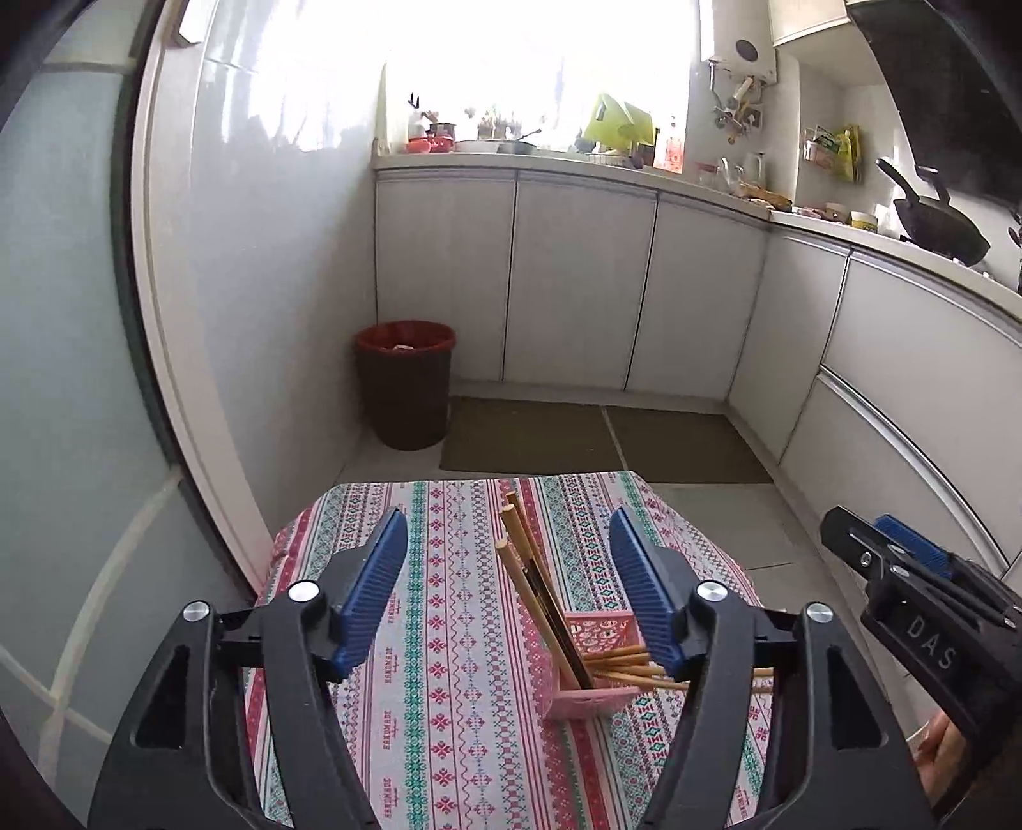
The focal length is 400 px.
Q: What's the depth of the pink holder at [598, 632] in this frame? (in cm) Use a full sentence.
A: From the viewpoint of this photo, the pink holder at [598, 632] is 29.9 centimeters away.
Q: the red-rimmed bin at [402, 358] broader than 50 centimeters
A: no
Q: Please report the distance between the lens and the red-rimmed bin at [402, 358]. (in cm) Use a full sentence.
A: The z-distance from the camera to the red-rimmed bin at [402, 358] is 89.6 centimeters.
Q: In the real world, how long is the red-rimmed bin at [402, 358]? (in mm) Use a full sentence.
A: Physically, the red-rimmed bin at [402, 358] is about 365 millimeters in length.
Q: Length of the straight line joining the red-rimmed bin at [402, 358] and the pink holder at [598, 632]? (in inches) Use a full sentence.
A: The distance of the red-rimmed bin at [402, 358] from the pink holder at [598, 632] is about 29.8 inches.
